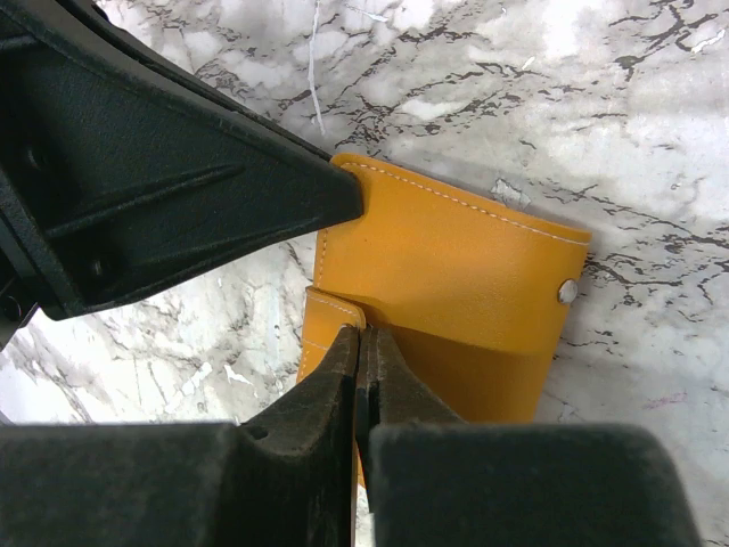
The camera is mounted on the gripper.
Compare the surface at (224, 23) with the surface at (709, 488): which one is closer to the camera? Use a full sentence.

In the comparison between the surface at (224, 23) and the surface at (709, 488), the closer to the camera is the surface at (709, 488).

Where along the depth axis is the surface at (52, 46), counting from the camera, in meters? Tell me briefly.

The surface at (52, 46) is at a depth of 0.107 metres.

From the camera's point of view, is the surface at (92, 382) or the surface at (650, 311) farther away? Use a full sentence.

Between the surface at (92, 382) and the surface at (650, 311), the one that lies farther from the camera is the surface at (92, 382).

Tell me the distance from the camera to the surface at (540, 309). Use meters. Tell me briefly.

The surface at (540, 309) is at a depth of 0.126 metres.

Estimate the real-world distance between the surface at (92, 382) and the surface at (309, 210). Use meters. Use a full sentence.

The distance from the surface at (92, 382) to the surface at (309, 210) is 0.278 metres.

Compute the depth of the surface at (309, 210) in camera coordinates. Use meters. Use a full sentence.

From the lens, the surface at (309, 210) is about 0.145 metres away.

